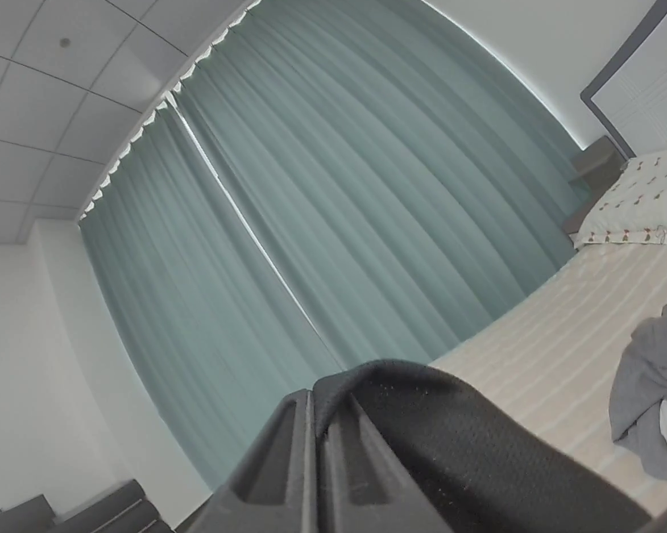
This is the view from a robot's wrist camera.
(1) Does the spot at (x=174, y=248) or the spot at (x=336, y=49) sit farther from the camera?
Solution: The spot at (x=174, y=248)
(2) Determine whether the spot at (x=528, y=312) is positioned farther from the camera than the spot at (x=376, y=301). Yes or no?
Solution: No
(3) Where along the depth axis is the spot at (x=262, y=347), counting from the camera?
Solution: 1.73m
